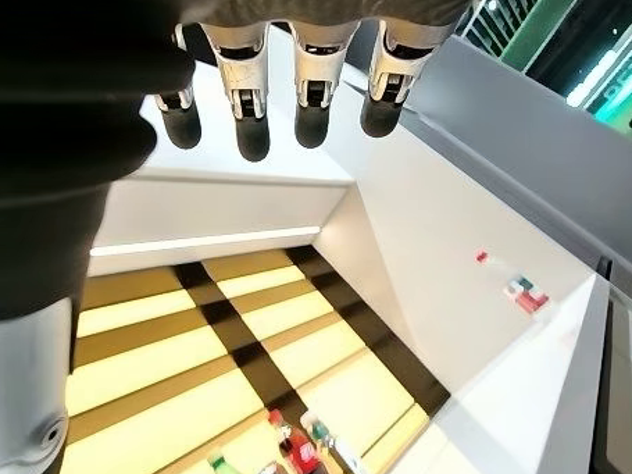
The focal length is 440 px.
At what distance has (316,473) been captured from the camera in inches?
28.32

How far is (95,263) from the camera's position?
91.3 centimetres

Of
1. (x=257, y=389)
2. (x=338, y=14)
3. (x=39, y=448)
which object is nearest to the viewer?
(x=39, y=448)

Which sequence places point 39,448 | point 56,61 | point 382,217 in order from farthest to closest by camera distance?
1. point 382,217
2. point 39,448
3. point 56,61

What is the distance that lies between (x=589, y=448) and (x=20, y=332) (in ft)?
1.493

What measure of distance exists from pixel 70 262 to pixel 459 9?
0.309ft

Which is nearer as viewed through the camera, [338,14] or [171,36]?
[171,36]

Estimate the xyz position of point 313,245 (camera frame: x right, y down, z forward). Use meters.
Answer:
(-0.012, 0.031, 1.534)

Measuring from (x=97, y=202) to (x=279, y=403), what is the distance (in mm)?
921

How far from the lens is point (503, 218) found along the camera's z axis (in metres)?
1.135

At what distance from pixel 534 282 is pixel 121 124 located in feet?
3.749

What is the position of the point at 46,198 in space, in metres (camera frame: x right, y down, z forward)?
(-0.038, -0.006, 0.057)

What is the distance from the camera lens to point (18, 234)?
0.058 metres

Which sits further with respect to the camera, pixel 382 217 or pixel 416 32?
pixel 382 217

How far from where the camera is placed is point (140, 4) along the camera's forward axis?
5.9 cm

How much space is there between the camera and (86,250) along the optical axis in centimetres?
7.0

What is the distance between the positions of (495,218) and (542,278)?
17.3cm

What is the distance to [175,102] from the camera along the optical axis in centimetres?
15.6

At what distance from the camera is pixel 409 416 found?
1.078 meters

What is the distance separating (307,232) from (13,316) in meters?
1.382

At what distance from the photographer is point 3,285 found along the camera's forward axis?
2.34 inches

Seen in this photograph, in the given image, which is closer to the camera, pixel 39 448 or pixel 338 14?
pixel 39 448

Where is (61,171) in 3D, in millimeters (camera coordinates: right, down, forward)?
(-35, -9, 57)
